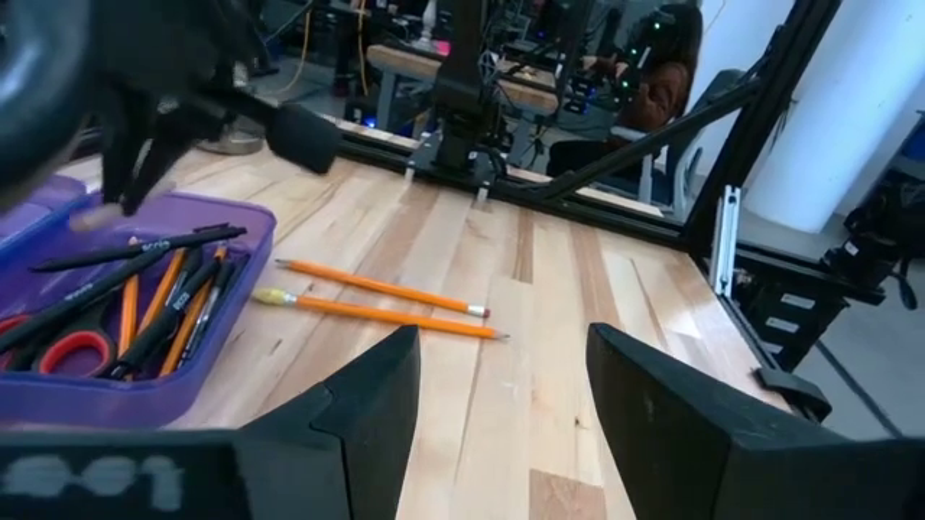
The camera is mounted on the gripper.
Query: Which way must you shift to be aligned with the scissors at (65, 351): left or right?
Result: Left
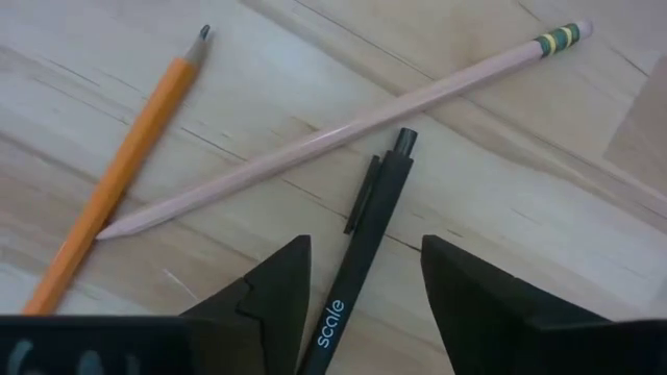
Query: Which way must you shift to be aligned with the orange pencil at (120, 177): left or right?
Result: Left
